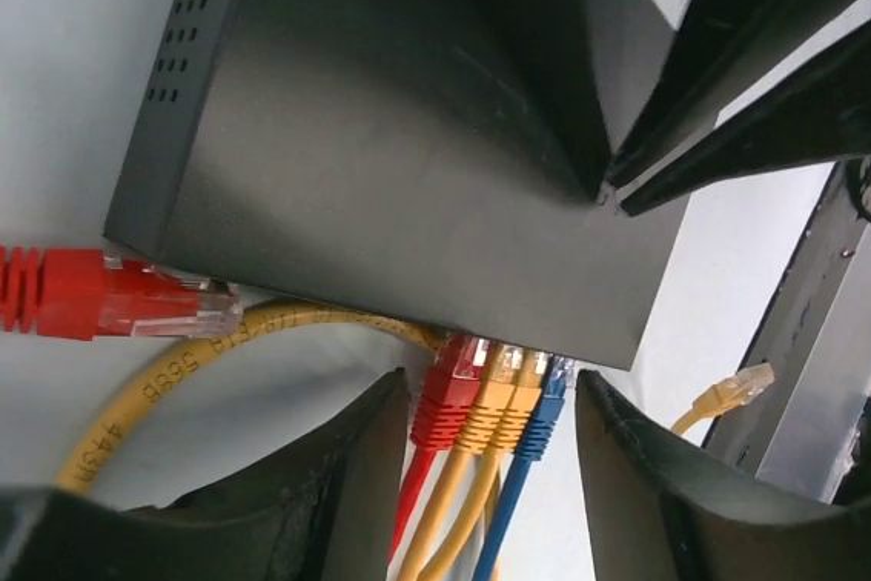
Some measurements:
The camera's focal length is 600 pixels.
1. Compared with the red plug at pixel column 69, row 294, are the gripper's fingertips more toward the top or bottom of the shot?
Bottom
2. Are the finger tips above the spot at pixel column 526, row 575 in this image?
Yes
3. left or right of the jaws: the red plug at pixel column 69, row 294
Left
